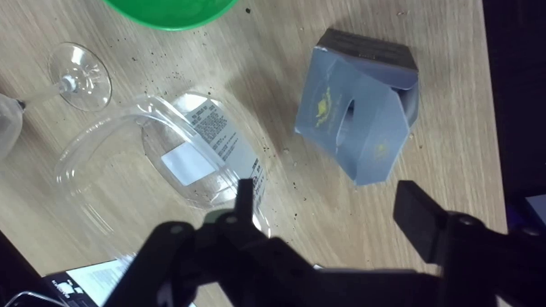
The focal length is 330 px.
distance the spot at (82, 250) to the bowl located at (171, 12):
46.4 centimeters
distance the spot at (37, 239) to the spot at (26, 58):
33.9 centimeters
distance the spot at (110, 68) to the spot at (324, 243):
32.4 centimeters
distance the spot at (59, 274) to the spot at (405, 204):
67.0 centimeters
measured depth of the bowl located at (171, 12):
26.5 centimeters
